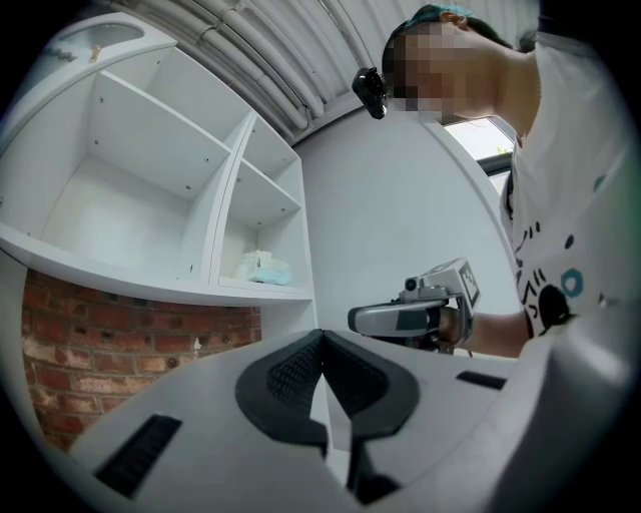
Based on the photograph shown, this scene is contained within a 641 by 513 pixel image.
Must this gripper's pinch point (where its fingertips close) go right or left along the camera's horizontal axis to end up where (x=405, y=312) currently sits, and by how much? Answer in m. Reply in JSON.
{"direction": "right", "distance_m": 0.069}

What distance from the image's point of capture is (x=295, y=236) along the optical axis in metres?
0.500

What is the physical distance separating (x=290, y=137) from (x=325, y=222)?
82.3cm

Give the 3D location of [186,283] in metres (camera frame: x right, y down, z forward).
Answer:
(-0.184, 0.036, 0.166)

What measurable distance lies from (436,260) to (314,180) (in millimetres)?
891

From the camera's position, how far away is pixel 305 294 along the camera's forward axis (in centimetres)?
40.7

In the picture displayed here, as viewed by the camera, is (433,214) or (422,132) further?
(422,132)

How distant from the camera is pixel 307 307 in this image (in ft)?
1.408

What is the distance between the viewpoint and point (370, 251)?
0.694 metres

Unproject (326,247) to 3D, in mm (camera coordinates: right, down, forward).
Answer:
(28, -47, 821)

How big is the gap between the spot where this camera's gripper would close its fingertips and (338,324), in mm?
640

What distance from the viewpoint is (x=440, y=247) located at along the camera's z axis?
21.25 inches

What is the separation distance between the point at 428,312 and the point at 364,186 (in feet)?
2.678

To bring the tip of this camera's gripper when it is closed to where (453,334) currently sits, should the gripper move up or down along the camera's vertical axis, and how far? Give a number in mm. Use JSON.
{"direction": "down", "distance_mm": 38}

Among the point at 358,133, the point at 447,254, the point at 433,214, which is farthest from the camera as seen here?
the point at 358,133

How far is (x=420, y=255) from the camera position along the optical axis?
1.890ft

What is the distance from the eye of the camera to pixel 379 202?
72.9 cm

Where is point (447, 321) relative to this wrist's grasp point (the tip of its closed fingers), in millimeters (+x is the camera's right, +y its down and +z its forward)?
(142, 23, 31)

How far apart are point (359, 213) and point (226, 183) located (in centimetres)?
64.9

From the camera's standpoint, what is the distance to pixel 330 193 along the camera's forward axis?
908mm

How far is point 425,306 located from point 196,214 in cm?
44.1

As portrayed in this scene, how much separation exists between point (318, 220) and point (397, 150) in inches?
25.52

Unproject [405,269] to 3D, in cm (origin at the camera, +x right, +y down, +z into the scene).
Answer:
(36.0, 5.3, 59.7)

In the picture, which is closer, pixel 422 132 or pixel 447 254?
pixel 447 254

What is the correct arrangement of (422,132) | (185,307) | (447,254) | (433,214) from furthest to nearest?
(422,132) > (433,214) > (447,254) > (185,307)

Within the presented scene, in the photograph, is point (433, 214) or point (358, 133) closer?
point (433, 214)

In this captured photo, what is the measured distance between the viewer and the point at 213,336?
402 millimetres
